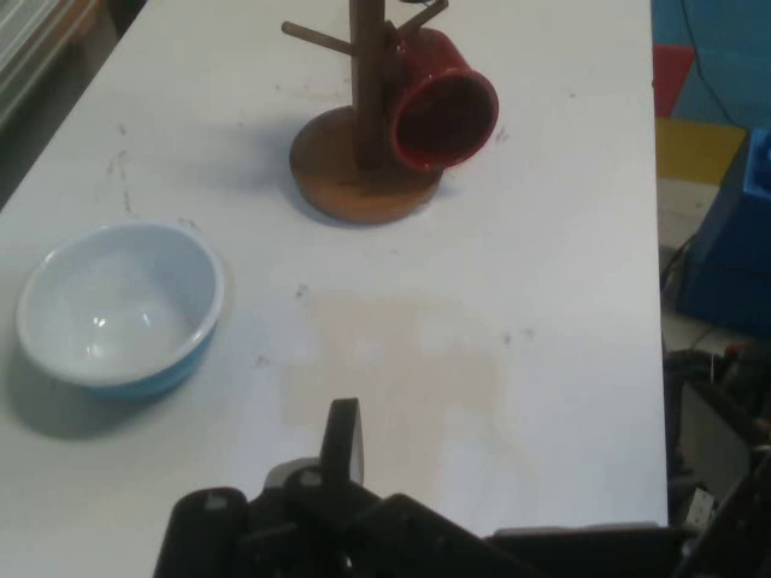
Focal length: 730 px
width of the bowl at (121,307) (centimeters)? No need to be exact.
14 centimeters
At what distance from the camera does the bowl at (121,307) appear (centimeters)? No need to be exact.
58 centimeters
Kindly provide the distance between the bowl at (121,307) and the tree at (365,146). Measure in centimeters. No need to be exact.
25 centimeters
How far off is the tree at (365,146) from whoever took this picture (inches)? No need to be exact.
26 inches
